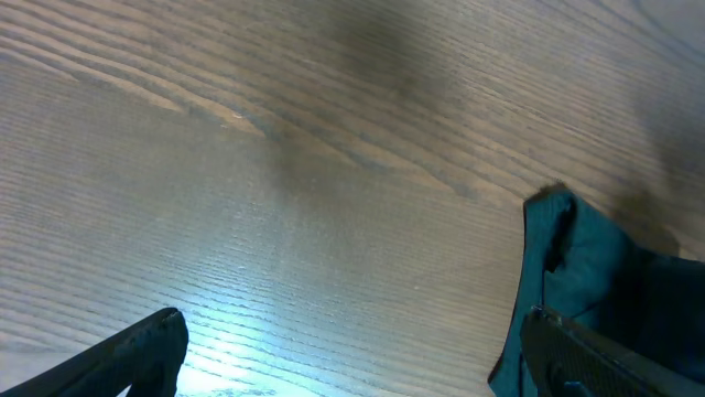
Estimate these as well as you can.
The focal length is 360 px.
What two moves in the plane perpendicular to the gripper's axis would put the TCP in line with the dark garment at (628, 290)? right: 0.251 m, then down: 0.147 m
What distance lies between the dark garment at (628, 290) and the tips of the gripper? 0.345 m
